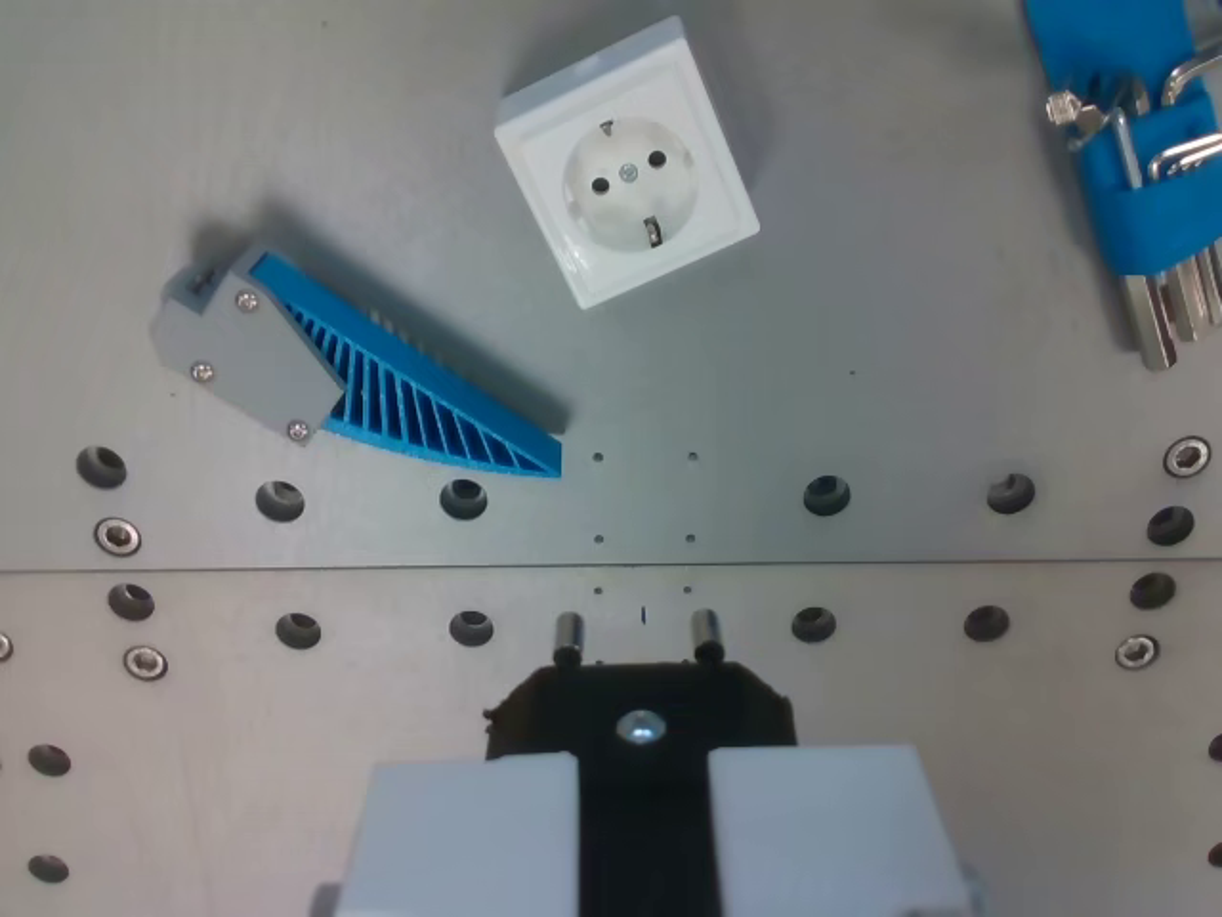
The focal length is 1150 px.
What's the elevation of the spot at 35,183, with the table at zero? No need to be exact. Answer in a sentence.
Measured up from the table, the spot at 35,183 is at 0 inches.

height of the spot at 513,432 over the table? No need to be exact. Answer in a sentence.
The spot at 513,432 is 1 inch above the table.

